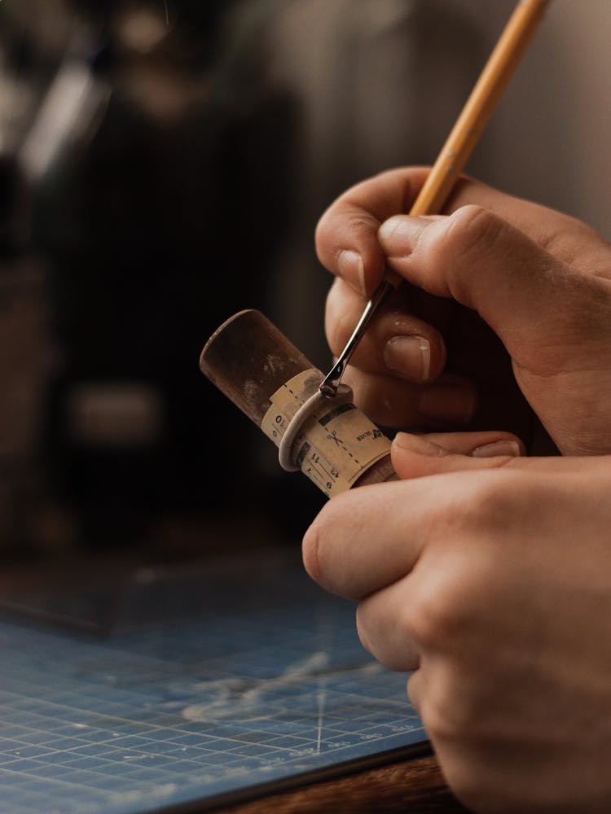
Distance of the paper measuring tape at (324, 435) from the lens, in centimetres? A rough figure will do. 36 cm
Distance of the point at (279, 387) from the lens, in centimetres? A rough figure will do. 36 cm
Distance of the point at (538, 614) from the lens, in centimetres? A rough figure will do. 31 cm
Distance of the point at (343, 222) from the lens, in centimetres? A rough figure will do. 41 cm
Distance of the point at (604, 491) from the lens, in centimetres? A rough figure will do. 32 cm
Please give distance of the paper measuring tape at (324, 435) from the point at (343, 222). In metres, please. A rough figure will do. 0.08 m
